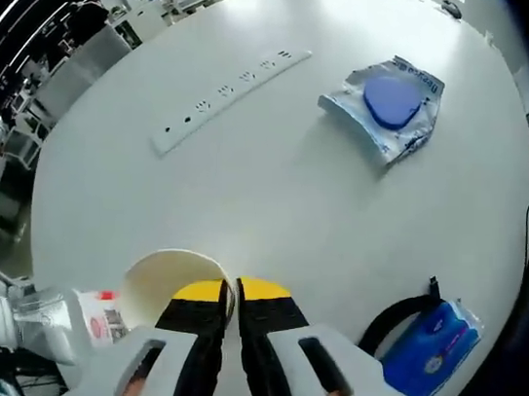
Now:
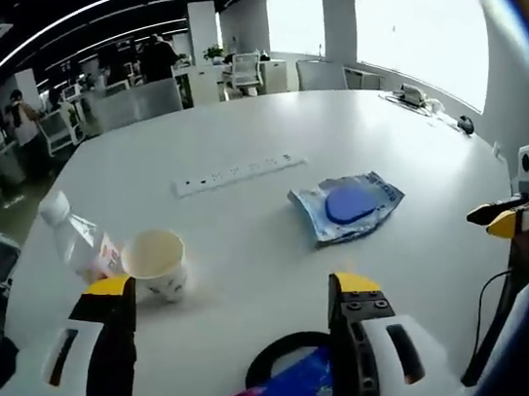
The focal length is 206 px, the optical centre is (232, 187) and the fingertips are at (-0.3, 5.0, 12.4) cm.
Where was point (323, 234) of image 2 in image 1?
[386, 149]
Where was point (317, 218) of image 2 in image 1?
[367, 127]
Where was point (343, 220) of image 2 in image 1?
[397, 124]
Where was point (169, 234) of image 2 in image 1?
[171, 249]
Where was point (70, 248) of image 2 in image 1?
[59, 344]
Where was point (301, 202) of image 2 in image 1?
[343, 109]
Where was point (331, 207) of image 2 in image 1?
[377, 109]
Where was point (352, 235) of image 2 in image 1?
[414, 145]
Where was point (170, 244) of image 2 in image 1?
[180, 260]
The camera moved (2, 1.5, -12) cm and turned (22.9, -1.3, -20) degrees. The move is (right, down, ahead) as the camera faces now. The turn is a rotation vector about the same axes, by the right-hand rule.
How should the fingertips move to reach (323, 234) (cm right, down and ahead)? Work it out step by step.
In image 1: (386, 149)
Lens distortion: too large to triangulate
Estimated depth ≈ 27.4 cm
Right of the camera ≈ 13.4 cm
Down from the camera ≈ 6.9 cm
From the fingertips = (right, down, depth) - fingertips = (13.4, 6.9, 27.4) - (-0.3, 5.0, 12.4) = (13.7, 1.9, 15.0) cm
Between the fingers? no
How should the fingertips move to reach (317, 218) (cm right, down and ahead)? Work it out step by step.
In image 1: (367, 127)
Lens distortion: too large to triangulate
Estimated depth ≈ 30.2 cm
Right of the camera ≈ 13.4 cm
Down from the camera ≈ 4.9 cm
From the fingertips = (right, down, depth) - fingertips = (13.4, 4.9, 30.2) - (-0.3, 5.0, 12.4) = (13.7, -0.1, 17.8) cm
Between the fingers? no
